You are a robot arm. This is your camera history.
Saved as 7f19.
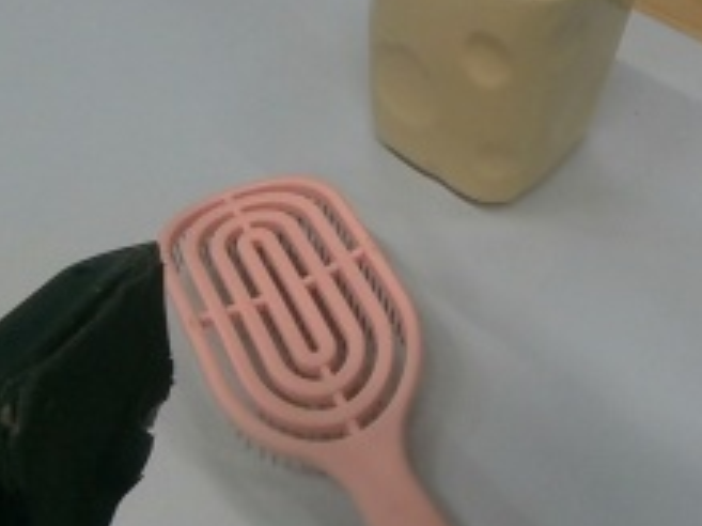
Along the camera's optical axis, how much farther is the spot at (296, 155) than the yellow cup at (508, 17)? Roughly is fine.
105 mm
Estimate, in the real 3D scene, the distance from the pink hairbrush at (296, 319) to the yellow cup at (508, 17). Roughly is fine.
122 mm
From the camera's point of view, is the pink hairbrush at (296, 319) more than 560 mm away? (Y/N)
N
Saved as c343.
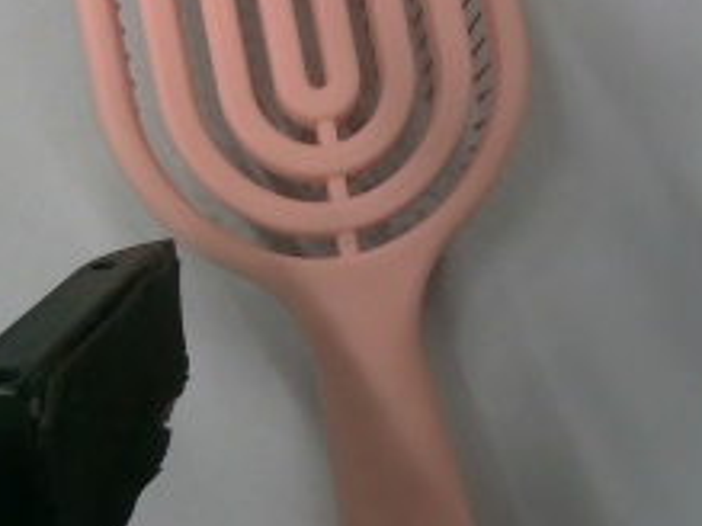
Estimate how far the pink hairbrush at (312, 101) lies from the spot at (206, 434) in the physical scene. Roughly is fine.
72 mm
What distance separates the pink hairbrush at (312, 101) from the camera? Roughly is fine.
119 mm
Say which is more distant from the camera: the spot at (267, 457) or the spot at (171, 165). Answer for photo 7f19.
the spot at (171, 165)
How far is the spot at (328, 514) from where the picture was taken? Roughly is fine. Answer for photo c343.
147 mm
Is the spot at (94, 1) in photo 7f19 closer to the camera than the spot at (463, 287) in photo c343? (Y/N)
N
